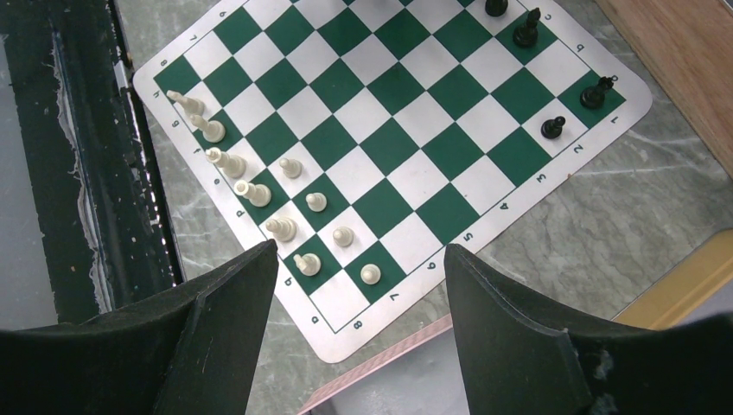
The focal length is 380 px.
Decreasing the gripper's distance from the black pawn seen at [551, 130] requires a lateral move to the right.
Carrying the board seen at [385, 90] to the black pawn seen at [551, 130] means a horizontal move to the right in the frame.
